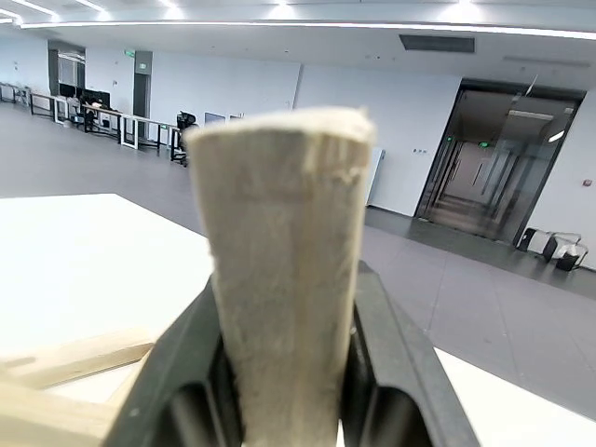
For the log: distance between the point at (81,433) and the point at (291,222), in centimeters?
16.2 cm.
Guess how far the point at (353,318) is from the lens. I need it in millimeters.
65 mm.
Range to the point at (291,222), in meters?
0.050 m.
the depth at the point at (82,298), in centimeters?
36.1 cm.
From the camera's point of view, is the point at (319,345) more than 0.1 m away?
No.
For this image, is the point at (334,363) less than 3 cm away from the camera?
No.
